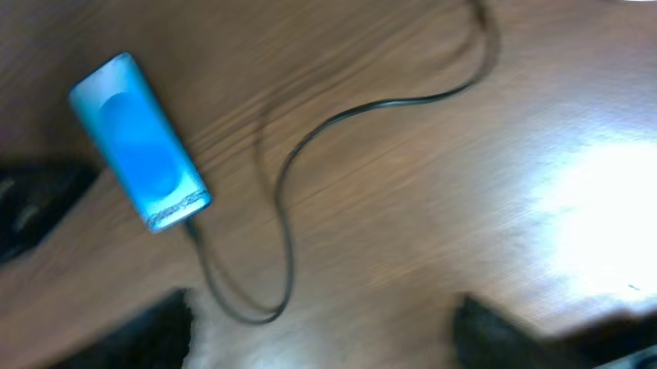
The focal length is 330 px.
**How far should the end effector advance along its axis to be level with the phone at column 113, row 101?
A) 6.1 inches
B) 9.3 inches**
B) 9.3 inches

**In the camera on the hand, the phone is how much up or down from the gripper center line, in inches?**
0.5 inches up

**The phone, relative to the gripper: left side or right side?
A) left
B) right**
A) left

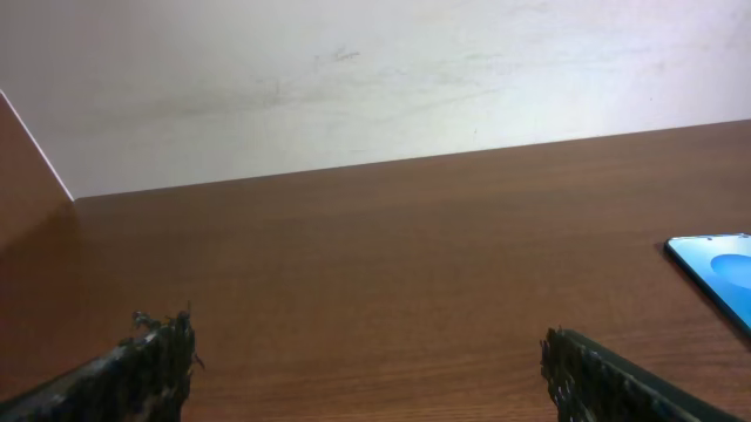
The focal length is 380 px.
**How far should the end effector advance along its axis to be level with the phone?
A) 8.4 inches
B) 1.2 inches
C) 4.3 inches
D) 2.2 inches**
A) 8.4 inches

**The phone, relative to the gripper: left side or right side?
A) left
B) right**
B) right

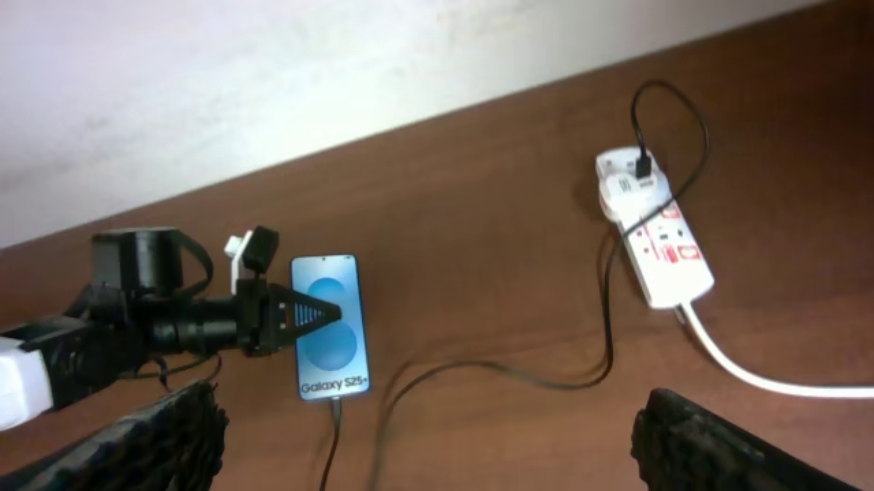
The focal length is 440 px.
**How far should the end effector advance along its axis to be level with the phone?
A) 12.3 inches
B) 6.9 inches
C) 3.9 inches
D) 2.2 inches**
A) 12.3 inches

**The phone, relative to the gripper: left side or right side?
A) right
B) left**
B) left

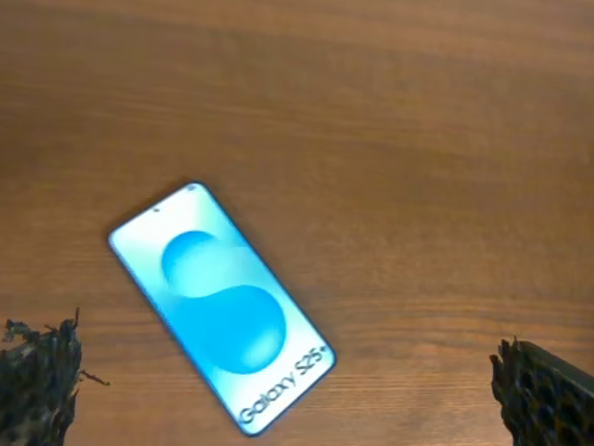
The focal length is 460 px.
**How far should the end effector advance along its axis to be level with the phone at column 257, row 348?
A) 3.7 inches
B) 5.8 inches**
B) 5.8 inches

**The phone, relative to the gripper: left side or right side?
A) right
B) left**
B) left

